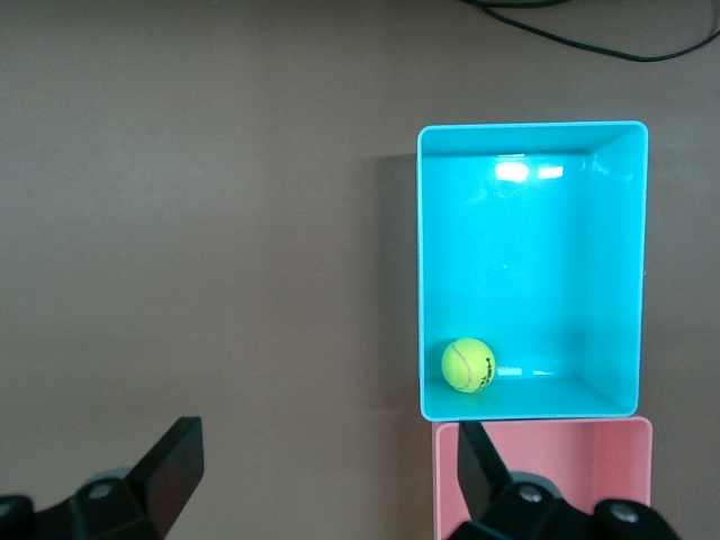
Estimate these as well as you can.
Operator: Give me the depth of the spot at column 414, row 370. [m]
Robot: The camera is 0.576m from the spot at column 414, row 370.
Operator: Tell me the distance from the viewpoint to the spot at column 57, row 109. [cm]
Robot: I'd estimate 55.6cm.
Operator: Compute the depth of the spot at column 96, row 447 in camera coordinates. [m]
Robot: Its depth is about 0.591m.
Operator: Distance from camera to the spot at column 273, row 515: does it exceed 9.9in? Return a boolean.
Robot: true
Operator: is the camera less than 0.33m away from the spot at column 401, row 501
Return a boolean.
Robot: false
